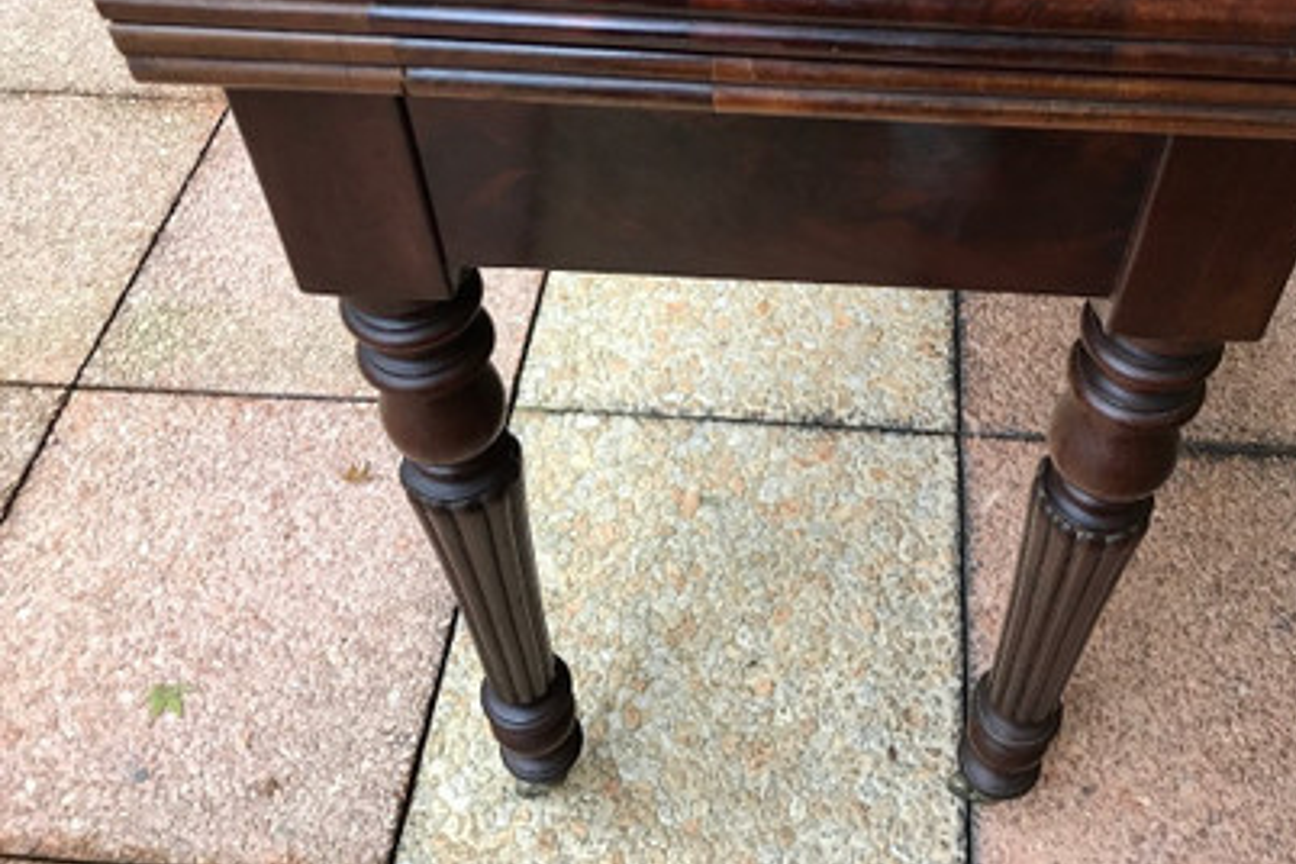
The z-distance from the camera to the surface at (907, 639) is 2.06 metres.
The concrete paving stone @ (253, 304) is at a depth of 2.39 metres.
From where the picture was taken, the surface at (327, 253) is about 1.40 metres away.
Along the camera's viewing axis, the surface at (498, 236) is 1.42 metres out.
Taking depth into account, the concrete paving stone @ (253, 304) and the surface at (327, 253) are 1.04 metres apart.
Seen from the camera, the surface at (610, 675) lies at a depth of 2.02 metres.
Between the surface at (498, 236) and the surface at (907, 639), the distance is 0.81 metres.
